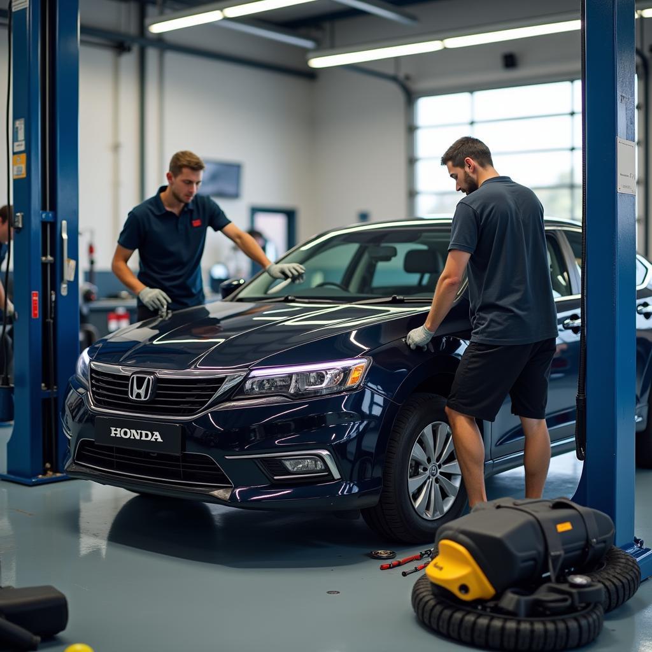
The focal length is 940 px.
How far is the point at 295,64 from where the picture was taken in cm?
1681

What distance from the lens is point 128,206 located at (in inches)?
535

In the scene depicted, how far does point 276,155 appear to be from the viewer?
16.4 m

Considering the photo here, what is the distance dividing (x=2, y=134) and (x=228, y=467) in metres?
7.36

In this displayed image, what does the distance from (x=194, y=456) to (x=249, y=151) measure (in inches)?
503

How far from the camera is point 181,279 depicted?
5.13 meters

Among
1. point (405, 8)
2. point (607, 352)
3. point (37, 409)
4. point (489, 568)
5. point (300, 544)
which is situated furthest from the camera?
point (405, 8)

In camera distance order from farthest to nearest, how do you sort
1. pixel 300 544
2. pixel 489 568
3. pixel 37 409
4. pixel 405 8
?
pixel 405 8 → pixel 37 409 → pixel 300 544 → pixel 489 568

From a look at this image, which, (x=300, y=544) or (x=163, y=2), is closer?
(x=300, y=544)

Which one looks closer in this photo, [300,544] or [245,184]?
[300,544]

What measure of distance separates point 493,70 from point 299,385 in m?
12.7

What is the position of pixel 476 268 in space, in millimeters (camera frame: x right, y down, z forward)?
(572, -219, 3564)

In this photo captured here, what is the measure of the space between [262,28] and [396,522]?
34.5ft

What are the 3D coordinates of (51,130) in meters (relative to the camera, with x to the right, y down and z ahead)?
(-1.48, -1.05, 5.05)

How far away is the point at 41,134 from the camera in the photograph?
504cm

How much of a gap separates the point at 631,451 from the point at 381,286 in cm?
155

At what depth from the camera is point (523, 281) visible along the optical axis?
347cm

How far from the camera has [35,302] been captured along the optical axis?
196 inches

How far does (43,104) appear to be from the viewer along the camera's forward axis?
505 centimetres

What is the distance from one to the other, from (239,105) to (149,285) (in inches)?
430

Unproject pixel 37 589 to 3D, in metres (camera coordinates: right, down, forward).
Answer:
(-0.86, 0.79, 2.80)

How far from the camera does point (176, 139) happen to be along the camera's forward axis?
47.0 feet
